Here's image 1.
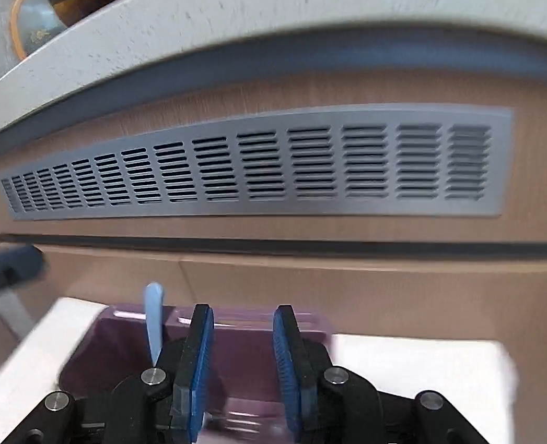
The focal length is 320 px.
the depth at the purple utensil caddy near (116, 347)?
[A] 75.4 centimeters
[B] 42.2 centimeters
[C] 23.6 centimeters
[C] 23.6 centimeters
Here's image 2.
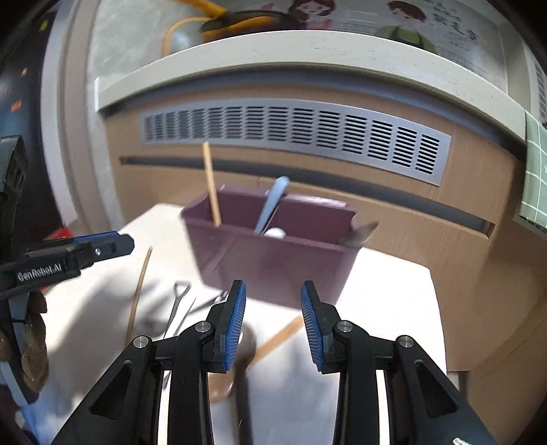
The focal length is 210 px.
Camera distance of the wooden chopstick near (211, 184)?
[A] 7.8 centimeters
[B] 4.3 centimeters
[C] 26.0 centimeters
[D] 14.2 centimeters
[C] 26.0 centimeters
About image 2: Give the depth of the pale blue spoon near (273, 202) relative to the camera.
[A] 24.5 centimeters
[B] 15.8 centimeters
[A] 24.5 centimeters
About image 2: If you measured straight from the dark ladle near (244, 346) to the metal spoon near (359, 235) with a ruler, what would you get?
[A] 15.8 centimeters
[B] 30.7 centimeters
[A] 15.8 centimeters
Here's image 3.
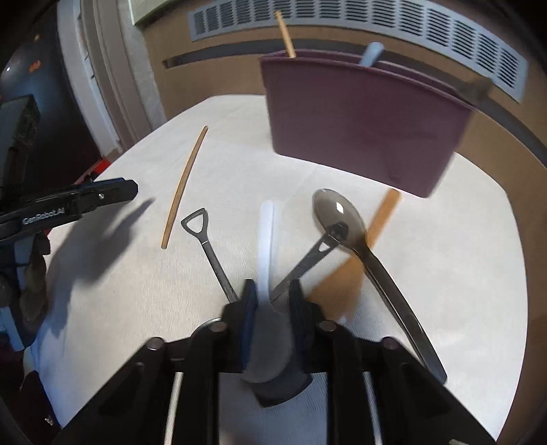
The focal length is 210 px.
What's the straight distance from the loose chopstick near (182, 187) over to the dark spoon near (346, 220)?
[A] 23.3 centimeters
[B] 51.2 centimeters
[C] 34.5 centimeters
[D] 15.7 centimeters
[D] 15.7 centimeters
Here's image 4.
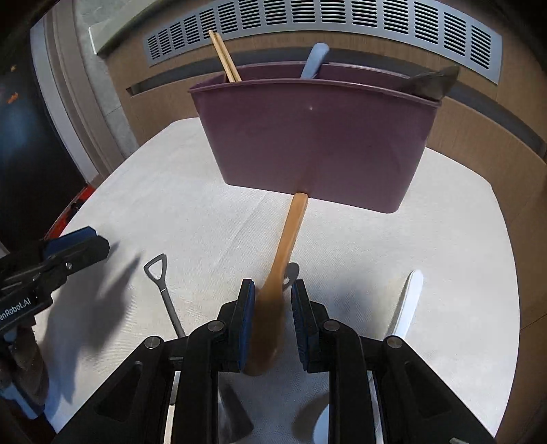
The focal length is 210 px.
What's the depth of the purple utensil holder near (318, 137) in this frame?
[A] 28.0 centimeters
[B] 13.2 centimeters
[B] 13.2 centimeters
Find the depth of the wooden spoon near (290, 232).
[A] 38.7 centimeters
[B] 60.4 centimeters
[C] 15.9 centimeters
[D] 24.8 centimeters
[C] 15.9 centimeters
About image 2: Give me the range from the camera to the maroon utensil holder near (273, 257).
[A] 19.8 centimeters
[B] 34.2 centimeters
[A] 19.8 centimeters
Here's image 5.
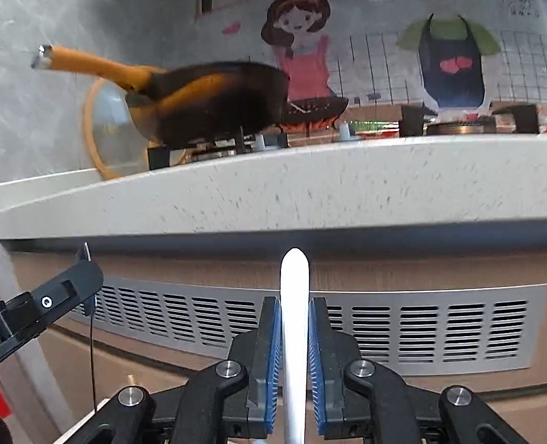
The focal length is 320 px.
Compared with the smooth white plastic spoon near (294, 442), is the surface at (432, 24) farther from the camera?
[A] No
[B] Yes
[B] Yes
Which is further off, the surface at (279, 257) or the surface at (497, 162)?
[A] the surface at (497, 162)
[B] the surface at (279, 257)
[B] the surface at (279, 257)
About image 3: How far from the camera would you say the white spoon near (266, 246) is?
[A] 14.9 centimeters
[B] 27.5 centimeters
[A] 14.9 centimeters
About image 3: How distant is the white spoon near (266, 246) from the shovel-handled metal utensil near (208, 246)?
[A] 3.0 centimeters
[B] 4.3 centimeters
[B] 4.3 centimeters
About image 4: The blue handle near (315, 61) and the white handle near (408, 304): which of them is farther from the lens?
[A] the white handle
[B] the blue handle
[B] the blue handle
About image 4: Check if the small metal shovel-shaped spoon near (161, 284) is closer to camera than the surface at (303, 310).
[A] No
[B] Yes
[A] No
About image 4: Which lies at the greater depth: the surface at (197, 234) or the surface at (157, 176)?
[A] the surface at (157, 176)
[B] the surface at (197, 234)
[A] the surface at (157, 176)
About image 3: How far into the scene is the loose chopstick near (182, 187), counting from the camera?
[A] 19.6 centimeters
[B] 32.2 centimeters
[A] 19.6 centimeters
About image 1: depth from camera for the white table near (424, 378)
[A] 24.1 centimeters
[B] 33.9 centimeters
[A] 24.1 centimeters
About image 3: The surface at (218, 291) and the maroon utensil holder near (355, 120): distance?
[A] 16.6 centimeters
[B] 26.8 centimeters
[A] 16.6 centimeters
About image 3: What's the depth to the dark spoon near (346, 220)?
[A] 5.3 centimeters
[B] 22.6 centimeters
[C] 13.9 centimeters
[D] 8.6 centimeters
[C] 13.9 centimeters
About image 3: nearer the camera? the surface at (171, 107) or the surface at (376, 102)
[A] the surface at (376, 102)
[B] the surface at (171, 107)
[A] the surface at (376, 102)
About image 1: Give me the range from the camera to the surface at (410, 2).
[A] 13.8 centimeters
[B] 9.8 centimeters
[A] 13.8 centimeters
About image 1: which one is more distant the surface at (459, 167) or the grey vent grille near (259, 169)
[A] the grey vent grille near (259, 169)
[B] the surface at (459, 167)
[A] the grey vent grille near (259, 169)
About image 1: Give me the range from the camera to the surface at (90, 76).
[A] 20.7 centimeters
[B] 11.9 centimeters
[A] 20.7 centimeters
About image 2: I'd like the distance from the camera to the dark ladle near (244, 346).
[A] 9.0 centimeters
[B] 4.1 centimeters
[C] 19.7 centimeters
[C] 19.7 centimeters
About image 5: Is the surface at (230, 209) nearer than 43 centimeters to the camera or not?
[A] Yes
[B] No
[A] Yes
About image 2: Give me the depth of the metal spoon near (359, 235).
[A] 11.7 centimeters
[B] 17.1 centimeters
[B] 17.1 centimeters
